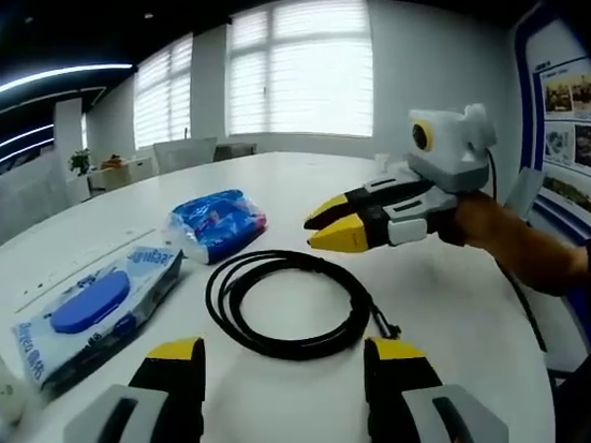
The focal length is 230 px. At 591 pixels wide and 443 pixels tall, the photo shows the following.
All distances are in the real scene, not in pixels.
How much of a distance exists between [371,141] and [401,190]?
2033 mm

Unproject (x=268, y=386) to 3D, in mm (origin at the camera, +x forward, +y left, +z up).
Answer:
(117, 17, -105)

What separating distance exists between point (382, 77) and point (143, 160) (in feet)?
10.14

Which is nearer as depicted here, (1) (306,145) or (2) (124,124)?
(1) (306,145)

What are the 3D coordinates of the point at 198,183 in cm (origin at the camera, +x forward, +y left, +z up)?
(67.5, 30.7, 12.3)

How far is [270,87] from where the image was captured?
217.8 centimetres

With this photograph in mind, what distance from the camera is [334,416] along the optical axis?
96 mm

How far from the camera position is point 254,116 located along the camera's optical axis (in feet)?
7.79

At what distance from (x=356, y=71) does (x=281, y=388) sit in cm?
238.1

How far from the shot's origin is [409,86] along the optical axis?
5.407 ft

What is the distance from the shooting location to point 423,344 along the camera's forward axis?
0.467ft

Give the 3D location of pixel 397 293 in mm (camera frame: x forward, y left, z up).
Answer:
(207, -104, -72)

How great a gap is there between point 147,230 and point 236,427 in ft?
1.17

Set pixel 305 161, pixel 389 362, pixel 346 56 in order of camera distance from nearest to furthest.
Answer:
pixel 389 362 → pixel 305 161 → pixel 346 56

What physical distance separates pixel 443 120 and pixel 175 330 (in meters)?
0.28

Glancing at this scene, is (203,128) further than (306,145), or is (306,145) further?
(203,128)

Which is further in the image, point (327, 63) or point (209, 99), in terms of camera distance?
point (209, 99)

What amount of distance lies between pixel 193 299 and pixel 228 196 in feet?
0.58

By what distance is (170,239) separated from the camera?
0.26 meters

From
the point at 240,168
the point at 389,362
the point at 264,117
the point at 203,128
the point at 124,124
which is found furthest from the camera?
the point at 124,124

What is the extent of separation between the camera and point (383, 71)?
1.69 meters

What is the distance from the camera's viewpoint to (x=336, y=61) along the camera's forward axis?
1.83 meters

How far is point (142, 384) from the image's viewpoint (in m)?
0.05
